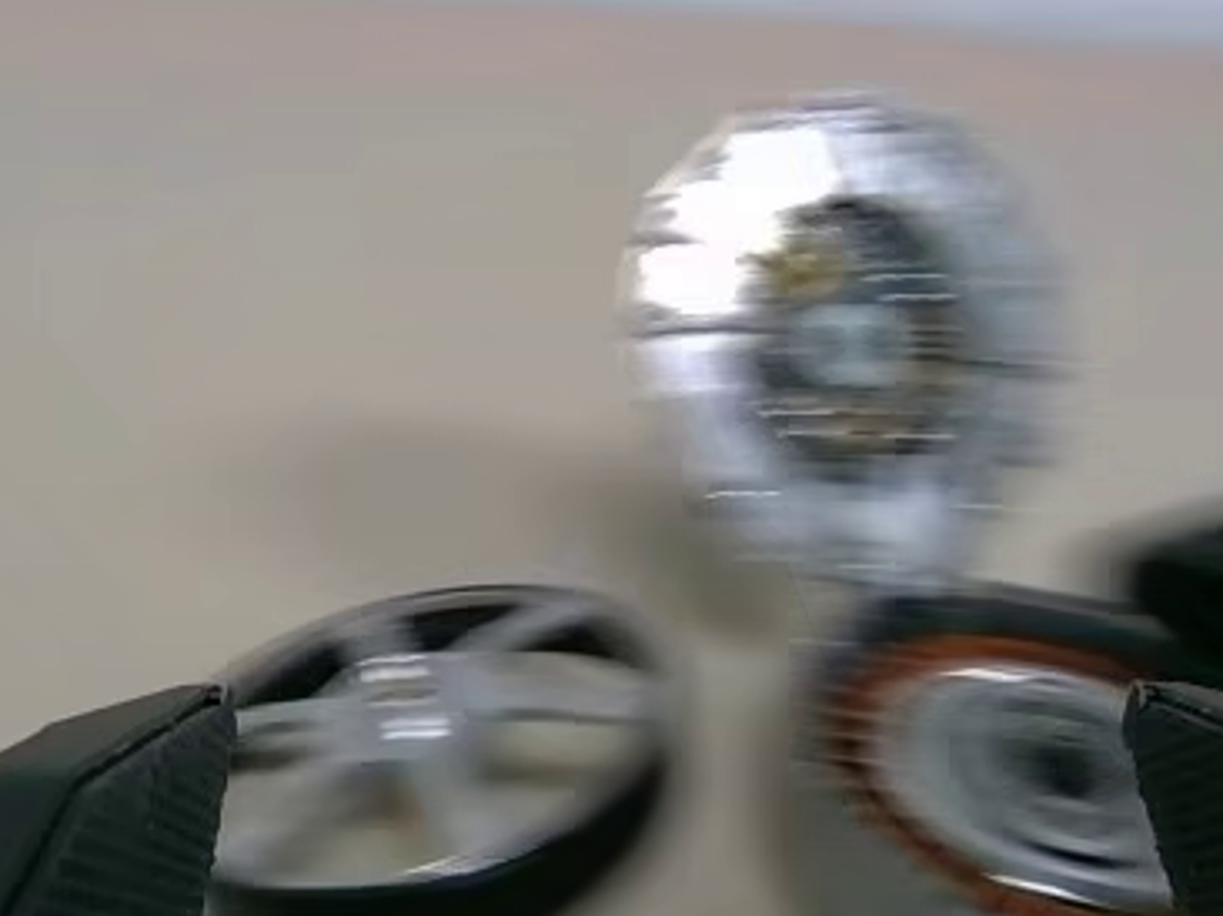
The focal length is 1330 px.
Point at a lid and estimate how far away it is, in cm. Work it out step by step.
Location: (837, 265)
Opposite edges: (793, 563), (878, 100)
Size in pixels = √((878 - 793)² + (563 - 100)²) = 471 px
True size ≈ 8.8 cm
Distance from the camera = focal length × true size / size in pixels = 1330 × 8.8 / 471 = 24.8 cm
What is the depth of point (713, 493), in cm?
23.0
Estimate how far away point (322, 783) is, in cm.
21.0
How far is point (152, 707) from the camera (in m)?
0.09
